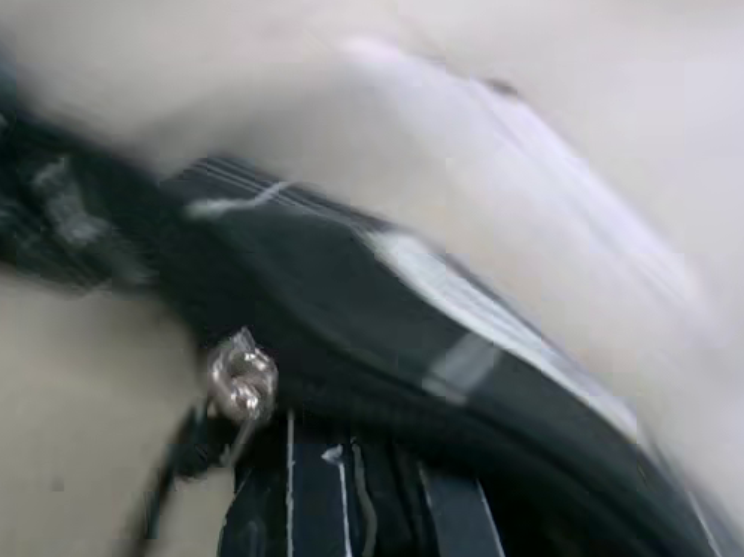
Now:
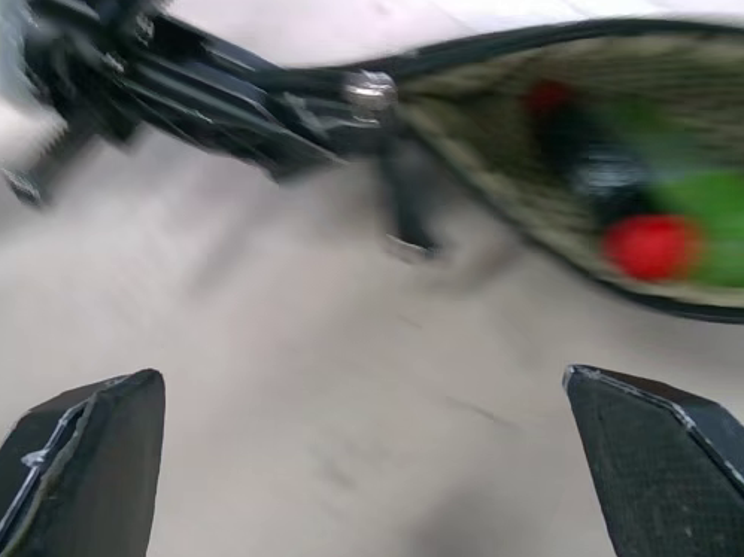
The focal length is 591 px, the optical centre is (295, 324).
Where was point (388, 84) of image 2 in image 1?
moved
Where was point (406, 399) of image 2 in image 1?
out of view
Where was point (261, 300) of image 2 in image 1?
[23, 405]
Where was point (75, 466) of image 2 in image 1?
on the gripper
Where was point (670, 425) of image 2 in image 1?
on the gripper
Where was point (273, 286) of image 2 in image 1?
[46, 387]
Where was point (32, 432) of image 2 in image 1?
on the gripper
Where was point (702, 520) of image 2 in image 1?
on the gripper
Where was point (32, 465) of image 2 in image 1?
on the gripper
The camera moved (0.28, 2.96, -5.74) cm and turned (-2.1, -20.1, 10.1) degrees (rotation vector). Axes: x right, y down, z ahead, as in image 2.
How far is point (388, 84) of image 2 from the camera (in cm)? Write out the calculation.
Match in image 1: it moved, so can't triangulate
Depth by eye ≈ 16.5 cm
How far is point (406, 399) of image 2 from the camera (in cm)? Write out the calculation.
Match in image 1: out of view, so can't triangulate
Depth by eye ≈ 17.8 cm
